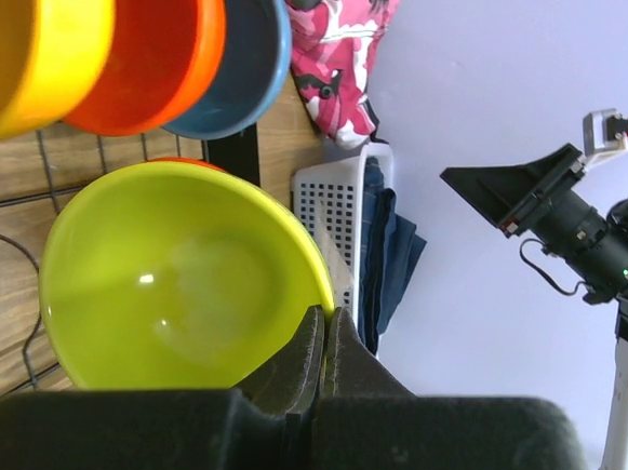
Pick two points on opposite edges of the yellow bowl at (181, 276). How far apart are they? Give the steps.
Physical size: about 9.6 cm
Edges: (40, 277), (327, 271)
Apparent size = sqrt((327 - 40)^2 + (277 - 271)^2) = 287 px
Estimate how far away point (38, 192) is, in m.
0.231
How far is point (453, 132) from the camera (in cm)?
69.1
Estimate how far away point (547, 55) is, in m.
0.618
